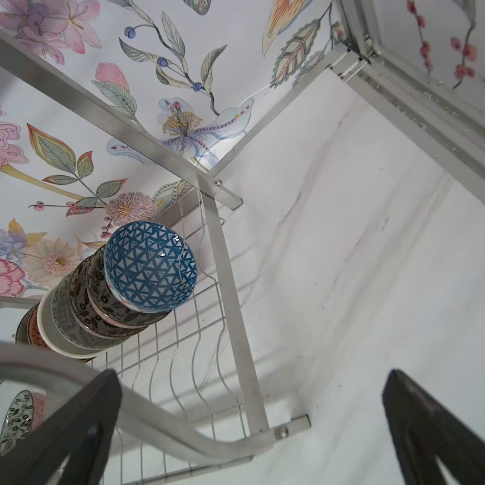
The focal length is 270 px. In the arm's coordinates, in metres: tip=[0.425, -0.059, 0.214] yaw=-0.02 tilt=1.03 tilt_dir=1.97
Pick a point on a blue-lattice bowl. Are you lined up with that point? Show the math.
Blue-lattice bowl: pixel (150, 263)
Going straight down, the gripper lands at: (370, 370)
Offset right in the picture ≈ -0.230 m
Offset up in the picture ≈ 0.118 m
Picture right, in the arm's axes = (cos(yaw), sin(yaw)) = (cos(-0.02), sin(-0.02)) = (1.000, -0.020)
Picture up, in the arm's axes = (-sin(yaw), cos(yaw)) = (0.020, 1.000)
Move = offset right × picture right + offset up × picture up = -0.230 × (1.000, -0.020) + 0.118 × (0.020, 1.000) = (-0.228, 0.123) m
Target = tip + move = (0.425, -0.059) + (-0.228, 0.123) = (0.197, 0.064) m
Distance to move = √((-0.228)² + 0.123²) = 0.259 m
Lined up (within 0.02 m)? 0.259 ≥ 0.02, so no
